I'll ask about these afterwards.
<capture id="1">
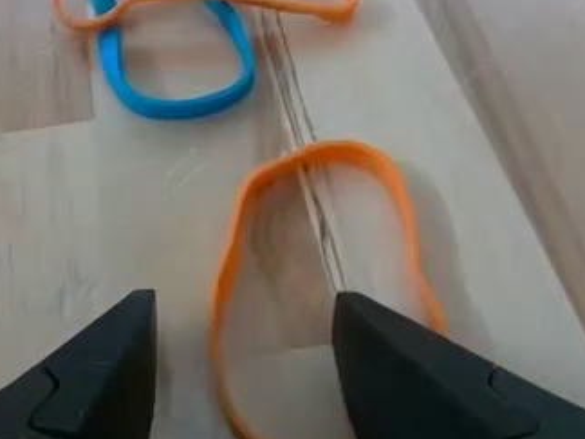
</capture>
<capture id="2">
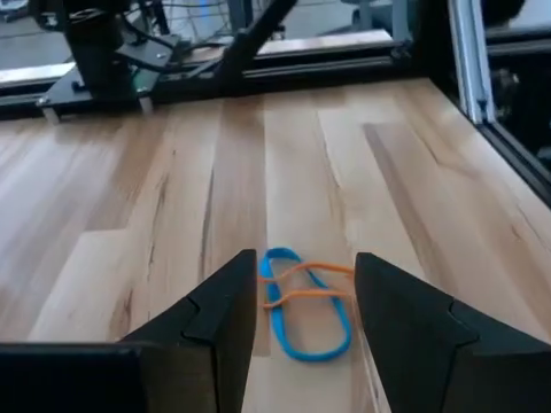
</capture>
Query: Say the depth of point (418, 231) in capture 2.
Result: 23.3 centimeters
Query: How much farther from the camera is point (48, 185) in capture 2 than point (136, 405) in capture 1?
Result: 23.3 centimeters
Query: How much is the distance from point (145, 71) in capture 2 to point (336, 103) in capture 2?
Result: 22.2 centimeters
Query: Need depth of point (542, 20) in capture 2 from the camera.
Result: 44.1 centimeters
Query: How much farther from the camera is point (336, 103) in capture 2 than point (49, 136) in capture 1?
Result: 24.9 centimeters
